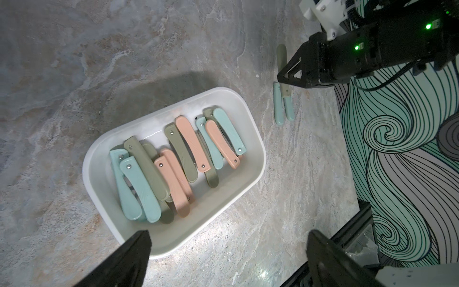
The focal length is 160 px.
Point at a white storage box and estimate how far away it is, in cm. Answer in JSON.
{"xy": [214, 199], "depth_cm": 26.5}
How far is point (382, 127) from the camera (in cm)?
51.3
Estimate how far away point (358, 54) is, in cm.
22.5
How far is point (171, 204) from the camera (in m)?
0.269
